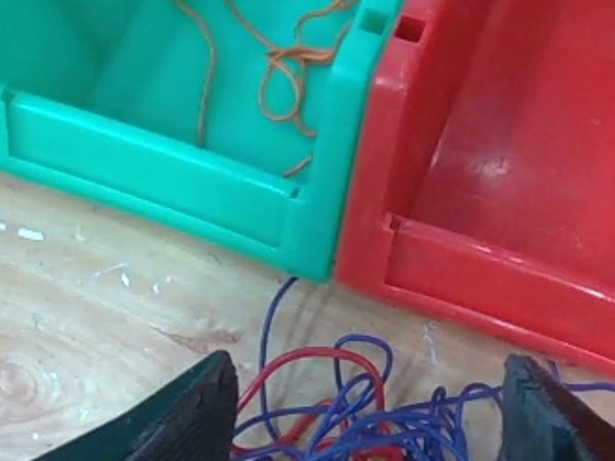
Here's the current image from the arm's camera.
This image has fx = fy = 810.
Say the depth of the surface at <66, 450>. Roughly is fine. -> roughly 0.10 metres
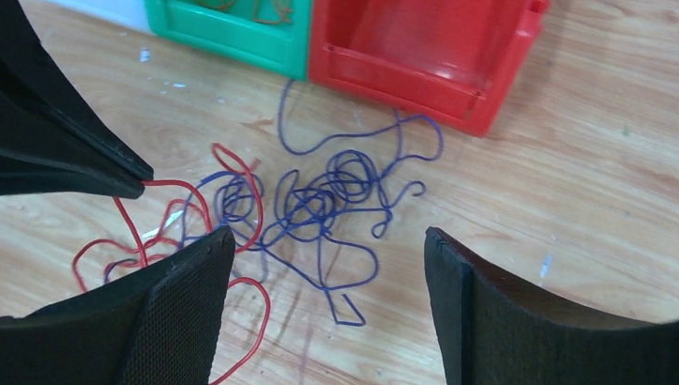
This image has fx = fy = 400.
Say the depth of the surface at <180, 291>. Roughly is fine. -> roughly 0.10 metres
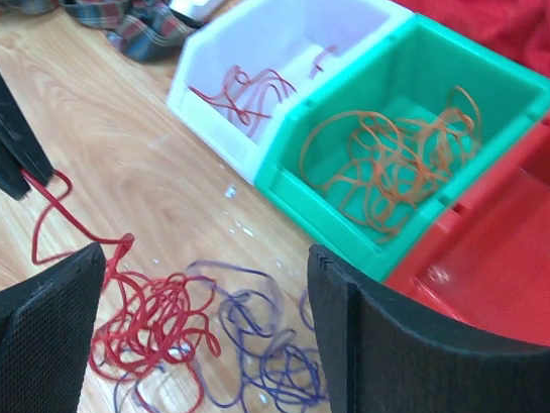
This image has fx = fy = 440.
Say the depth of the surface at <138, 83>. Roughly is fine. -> roughly 0.45 metres
